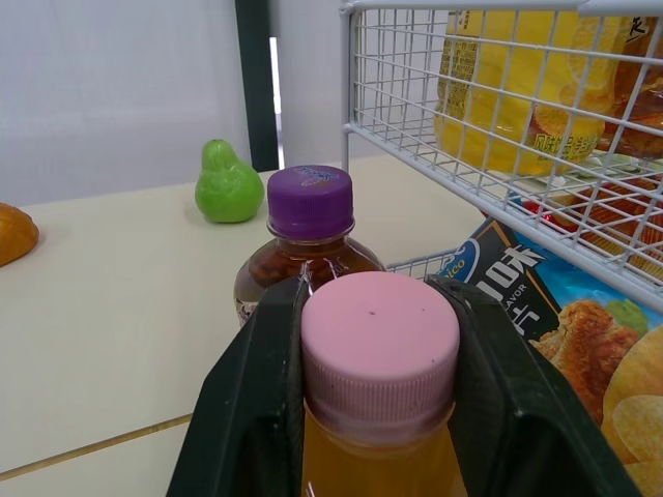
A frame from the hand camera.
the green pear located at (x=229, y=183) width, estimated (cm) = 6.6
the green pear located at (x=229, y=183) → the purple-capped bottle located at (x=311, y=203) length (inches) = 12.4
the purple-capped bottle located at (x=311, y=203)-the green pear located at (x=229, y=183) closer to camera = purple-capped bottle
